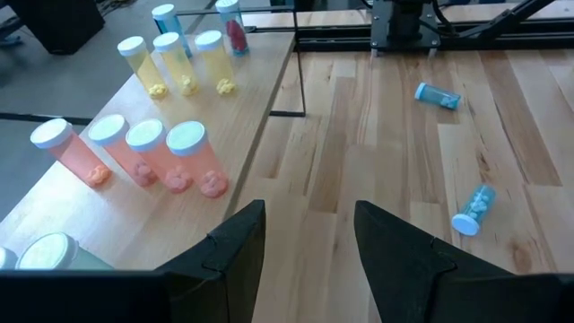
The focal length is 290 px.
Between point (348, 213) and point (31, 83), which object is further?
point (31, 83)

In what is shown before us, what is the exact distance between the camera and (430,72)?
0.520m

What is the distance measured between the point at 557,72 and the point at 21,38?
14.100ft

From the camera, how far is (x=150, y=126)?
0.201 m

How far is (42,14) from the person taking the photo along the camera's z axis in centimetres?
246.4

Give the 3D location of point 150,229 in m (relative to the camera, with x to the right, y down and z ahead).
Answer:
(-0.105, 0.050, 0.219)

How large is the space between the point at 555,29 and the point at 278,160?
55.6cm

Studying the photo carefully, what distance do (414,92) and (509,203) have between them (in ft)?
0.749

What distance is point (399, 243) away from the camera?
0.242 feet

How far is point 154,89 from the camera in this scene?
32.3 cm

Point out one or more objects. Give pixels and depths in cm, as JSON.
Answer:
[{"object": "shelf", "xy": [261, 108], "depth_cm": 29.2}]

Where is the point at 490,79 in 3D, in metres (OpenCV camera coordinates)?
(0.340, -0.142, 0.486)

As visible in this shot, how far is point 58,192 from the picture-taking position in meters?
0.257

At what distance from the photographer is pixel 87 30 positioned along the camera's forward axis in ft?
9.358

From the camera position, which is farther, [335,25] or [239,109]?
[335,25]

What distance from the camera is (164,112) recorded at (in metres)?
0.309

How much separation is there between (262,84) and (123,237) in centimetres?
19.7
